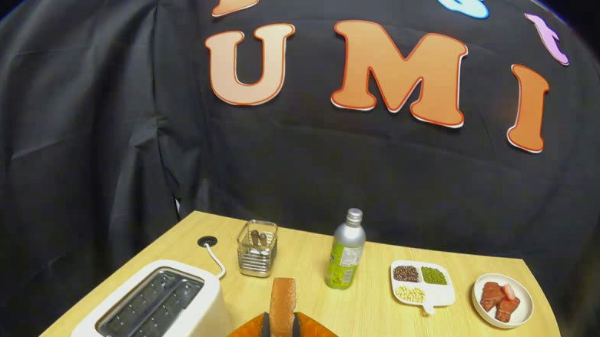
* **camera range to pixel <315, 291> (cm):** 45
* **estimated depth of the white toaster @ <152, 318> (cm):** 19
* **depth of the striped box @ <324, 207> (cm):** not in this picture
